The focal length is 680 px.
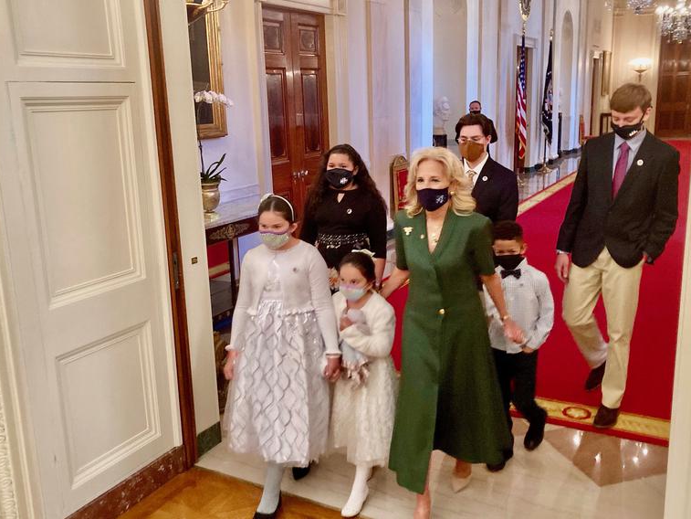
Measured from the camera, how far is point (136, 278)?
9.72 feet

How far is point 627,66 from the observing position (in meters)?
20.2

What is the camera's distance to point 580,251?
3426 millimetres

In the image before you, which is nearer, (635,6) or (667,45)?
(635,6)

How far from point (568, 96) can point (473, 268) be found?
1635cm

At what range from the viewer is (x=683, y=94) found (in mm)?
19156

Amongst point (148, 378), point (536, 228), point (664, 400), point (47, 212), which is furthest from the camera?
point (536, 228)

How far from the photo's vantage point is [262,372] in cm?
281

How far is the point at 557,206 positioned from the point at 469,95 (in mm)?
2581

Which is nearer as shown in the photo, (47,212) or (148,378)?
(47,212)

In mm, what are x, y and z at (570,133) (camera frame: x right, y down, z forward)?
(5949, -3324, 18006)

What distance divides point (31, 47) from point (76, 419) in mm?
1430

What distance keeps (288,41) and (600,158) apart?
3893mm

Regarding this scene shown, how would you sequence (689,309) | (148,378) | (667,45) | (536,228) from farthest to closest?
(667,45) > (536,228) > (148,378) > (689,309)

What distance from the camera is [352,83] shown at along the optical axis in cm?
731

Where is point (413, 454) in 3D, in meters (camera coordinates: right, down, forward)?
(0.26, 0.75, 2.63)

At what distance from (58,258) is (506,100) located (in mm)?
11095

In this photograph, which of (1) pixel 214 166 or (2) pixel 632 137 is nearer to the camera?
(2) pixel 632 137

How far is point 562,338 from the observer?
471 centimetres

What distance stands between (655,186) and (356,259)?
1533 millimetres

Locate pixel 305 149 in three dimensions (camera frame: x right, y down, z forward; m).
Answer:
(-0.40, -1.10, 6.86)

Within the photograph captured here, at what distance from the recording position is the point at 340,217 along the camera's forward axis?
3.33m

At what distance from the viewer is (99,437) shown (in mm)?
2871
